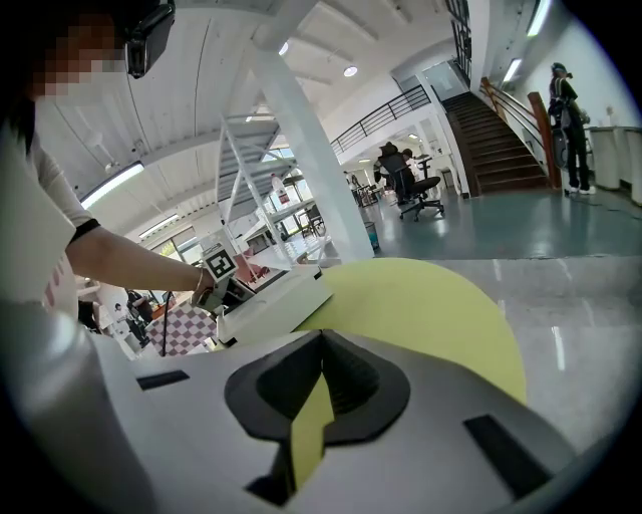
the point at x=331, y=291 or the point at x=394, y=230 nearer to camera point at x=331, y=291
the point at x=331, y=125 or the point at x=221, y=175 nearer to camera point at x=221, y=175
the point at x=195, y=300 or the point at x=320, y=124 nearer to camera point at x=195, y=300
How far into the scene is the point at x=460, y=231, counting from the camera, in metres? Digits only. 1.14
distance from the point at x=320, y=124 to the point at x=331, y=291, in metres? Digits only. 1.39
